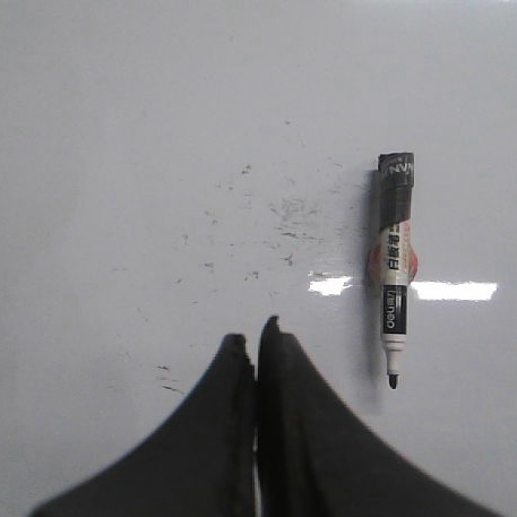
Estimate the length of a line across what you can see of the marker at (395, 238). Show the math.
Real size ≈ 13.8 cm
Edge pixels: (395, 153), (395, 387)
Size in pixels = 387 - 153 = 234 px
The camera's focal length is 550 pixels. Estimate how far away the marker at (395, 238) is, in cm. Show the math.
Depth = focal length · real size / size in pixels = 550 · 13.8 / 234 = 32.4 cm
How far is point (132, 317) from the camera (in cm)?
34.5
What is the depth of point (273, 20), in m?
0.372
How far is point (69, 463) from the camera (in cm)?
33.5
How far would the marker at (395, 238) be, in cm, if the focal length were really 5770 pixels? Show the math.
Depth = focal length · real size / size in pixels = 5770 · 13.8 / 234 = 340.3 cm
